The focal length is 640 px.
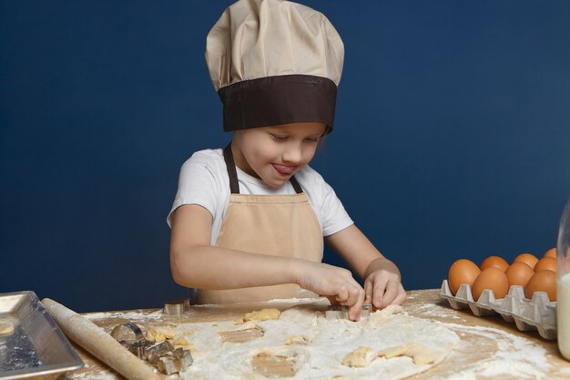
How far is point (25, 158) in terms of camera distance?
2.16 metres

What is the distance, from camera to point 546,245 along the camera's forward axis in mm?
2486

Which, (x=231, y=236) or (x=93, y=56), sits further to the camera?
(x=93, y=56)

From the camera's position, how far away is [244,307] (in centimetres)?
123

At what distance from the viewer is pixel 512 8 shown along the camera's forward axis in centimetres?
245

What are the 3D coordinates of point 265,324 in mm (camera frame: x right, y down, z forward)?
(-32, 221, 1048)

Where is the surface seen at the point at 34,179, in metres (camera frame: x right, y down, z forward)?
(-0.86, -0.03, 2.18)

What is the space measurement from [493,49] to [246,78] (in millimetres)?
1422

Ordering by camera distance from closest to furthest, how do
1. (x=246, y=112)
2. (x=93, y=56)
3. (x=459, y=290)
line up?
(x=459, y=290), (x=246, y=112), (x=93, y=56)

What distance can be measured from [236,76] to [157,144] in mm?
906

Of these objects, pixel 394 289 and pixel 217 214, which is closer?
pixel 394 289

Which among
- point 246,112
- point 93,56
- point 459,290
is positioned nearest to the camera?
point 459,290

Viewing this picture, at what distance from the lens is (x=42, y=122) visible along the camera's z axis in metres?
2.16

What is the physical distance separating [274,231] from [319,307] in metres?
0.35

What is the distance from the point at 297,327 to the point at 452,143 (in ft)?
5.21

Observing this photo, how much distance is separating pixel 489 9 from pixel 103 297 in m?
1.80

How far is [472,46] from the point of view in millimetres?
2439

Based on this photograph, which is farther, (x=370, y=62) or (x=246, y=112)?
(x=370, y=62)

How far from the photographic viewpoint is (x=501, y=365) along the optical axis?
0.83 m

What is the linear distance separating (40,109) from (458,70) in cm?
152

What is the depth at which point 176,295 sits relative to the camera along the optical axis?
7.64ft

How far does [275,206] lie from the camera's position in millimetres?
1550

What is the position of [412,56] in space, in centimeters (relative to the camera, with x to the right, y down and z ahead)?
(48, -50, 240)
